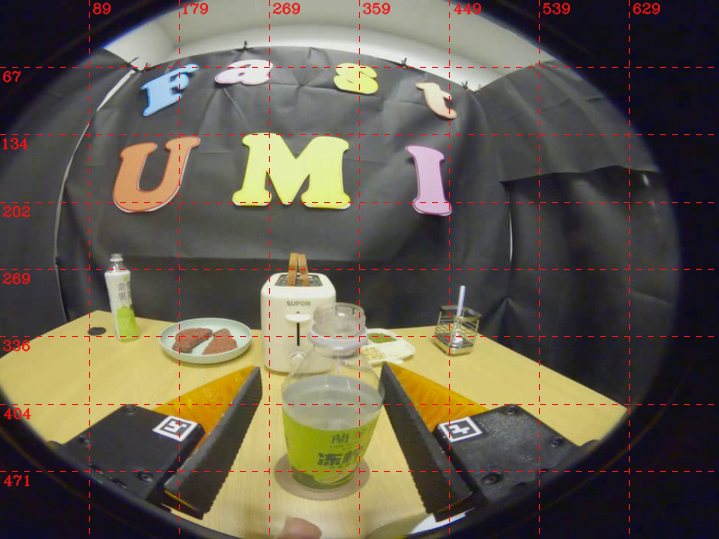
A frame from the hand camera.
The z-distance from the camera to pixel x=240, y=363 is 34.9 cm.
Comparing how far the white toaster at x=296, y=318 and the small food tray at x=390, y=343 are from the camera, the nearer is the white toaster.
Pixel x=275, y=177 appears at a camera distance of 60.1 cm.
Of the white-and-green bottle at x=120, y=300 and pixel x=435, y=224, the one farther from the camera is pixel x=435, y=224.
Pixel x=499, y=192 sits 86.5 cm from the camera.
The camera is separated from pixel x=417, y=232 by 74.2 cm.
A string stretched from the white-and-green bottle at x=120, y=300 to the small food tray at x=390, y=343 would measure 58.5 cm.
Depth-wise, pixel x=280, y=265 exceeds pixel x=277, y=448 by 44.0 cm.
